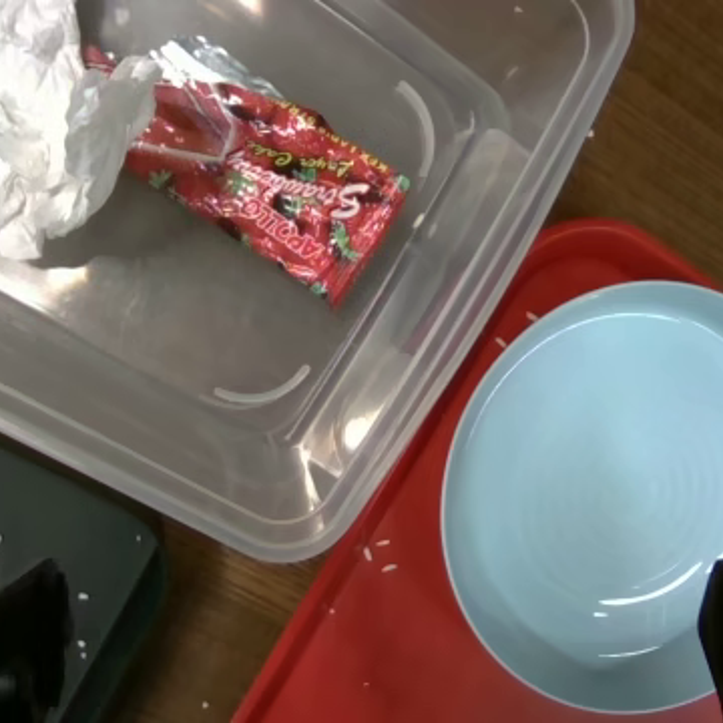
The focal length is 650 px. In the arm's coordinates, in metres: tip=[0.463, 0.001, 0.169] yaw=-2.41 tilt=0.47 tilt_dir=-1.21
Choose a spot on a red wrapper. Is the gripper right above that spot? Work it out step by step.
Red wrapper: at (235, 151)
Where the gripper would land: (334, 486)
Error right in the image ≈ -0.030 m
Error up in the image ≈ 0.105 m
Image right, in the arm's axes = (cos(yaw), sin(yaw)) = (cos(-2.41), sin(-2.41)) = (-0.744, -0.668)
Image up, in the arm's axes = (-sin(yaw), cos(yaw)) = (0.668, -0.744)
Move = error right × image right + error up × image up = -0.030 × (-0.744, -0.668) + 0.105 × (0.668, -0.744) = (0.092, -0.058) m
Goal = tip + move = (0.463, 0.001) + (0.092, -0.058) = (0.555, -0.057) m
Distance to move = √(0.092² + (-0.058)²) = 0.109 m
Lined up (within 0.02 m)? 0.109 ≥ 0.02, so no
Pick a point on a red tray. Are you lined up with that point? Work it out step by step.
Red tray: at (378, 659)
Where the gripper would land: (334, 486)
Error right in the image ≈ 0.029 m
Error up in the image ≈ -0.098 m
Image right, in the arm's axes = (cos(yaw), sin(yaw)) = (cos(-2.41), sin(-2.41)) = (-0.744, -0.668)
Image up, in the arm's axes = (-sin(yaw), cos(yaw)) = (0.668, -0.744)
Move = error right × image right + error up × image up = 0.029 × (-0.744, -0.668) + (-0.098) × (0.668, -0.744) = (-0.087, 0.054) m
Goal = tip + move = (0.463, 0.001) + (-0.087, 0.054) = (0.376, 0.055) m
Distance to move = √((-0.087)² + 0.054²) = 0.102 m
Lined up (within 0.02 m)? 0.102 ≥ 0.02, so no
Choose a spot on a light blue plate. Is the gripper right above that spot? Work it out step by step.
Light blue plate: at (641, 460)
Where the gripper would land: (334, 486)
Error right in the image ≈ 0.149 m
Error up in the image ≈ -0.014 m (measured in the arm's xy plane; from this camera angle, the point appears above the landing spot)
Image right, in the arm's axes = (cos(yaw), sin(yaw)) = (cos(-2.41), sin(-2.41)) = (-0.744, -0.668)
Image up, in the arm's axes = (-sin(yaw), cos(yaw)) = (0.668, -0.744)
Move = error right × image right + error up × image up = 0.149 × (-0.744, -0.668) + (-0.014) × (0.668, -0.744) = (-0.120, -0.089) m
Goal = tip + move = (0.463, 0.001) + (-0.120, -0.089) = (0.343, -0.088) m
Distance to move = √((-0.120)² + (-0.089)²) = 0.149 m
Lined up (within 0.02 m)? 0.149 ≥ 0.02, so no
